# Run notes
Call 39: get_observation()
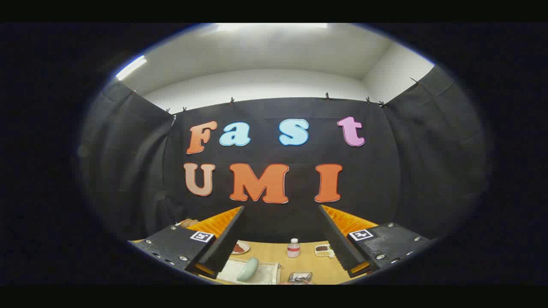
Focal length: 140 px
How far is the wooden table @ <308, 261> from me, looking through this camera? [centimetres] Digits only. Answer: 54.9
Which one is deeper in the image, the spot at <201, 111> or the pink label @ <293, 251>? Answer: spot at <201, 111>
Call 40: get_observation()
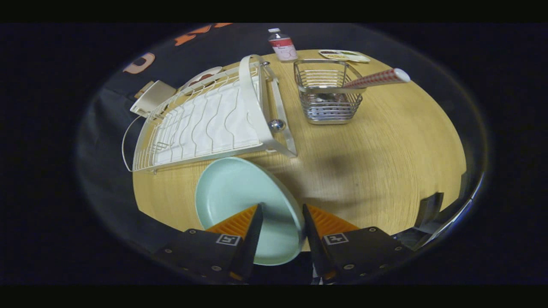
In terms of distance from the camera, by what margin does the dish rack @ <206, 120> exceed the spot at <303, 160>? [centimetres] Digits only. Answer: 8.7
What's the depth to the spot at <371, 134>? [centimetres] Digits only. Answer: 18.5
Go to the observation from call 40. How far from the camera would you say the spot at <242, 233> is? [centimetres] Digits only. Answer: 9.1
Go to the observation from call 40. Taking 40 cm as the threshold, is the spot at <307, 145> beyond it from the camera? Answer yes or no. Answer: no
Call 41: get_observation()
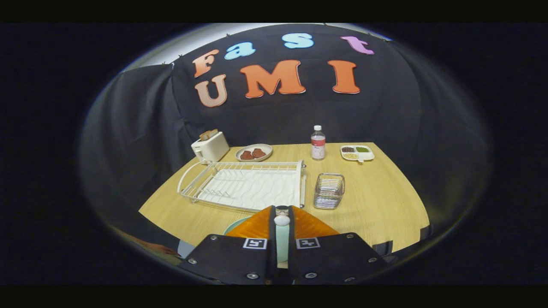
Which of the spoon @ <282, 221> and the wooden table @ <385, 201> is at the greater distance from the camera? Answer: wooden table
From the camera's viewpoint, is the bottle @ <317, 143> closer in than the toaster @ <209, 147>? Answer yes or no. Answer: yes
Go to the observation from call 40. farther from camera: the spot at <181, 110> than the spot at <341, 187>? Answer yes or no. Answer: yes
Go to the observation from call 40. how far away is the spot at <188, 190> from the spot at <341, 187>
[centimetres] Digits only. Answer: 29.5
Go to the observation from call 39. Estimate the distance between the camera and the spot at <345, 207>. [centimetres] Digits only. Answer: 69.0
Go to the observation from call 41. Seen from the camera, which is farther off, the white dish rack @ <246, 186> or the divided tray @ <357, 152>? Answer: divided tray
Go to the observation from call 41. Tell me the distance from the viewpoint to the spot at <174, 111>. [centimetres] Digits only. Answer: 84.4
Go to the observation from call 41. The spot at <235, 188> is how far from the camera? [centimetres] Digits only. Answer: 50.5
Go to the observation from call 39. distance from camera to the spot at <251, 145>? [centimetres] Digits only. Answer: 81.6
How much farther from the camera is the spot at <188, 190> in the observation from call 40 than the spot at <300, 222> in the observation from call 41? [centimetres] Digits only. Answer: 14.8
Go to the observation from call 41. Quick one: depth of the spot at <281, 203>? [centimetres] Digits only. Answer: 41.9
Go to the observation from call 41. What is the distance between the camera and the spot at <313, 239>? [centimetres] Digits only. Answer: 7.5
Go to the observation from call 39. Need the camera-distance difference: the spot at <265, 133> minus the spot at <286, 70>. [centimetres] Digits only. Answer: -52.2
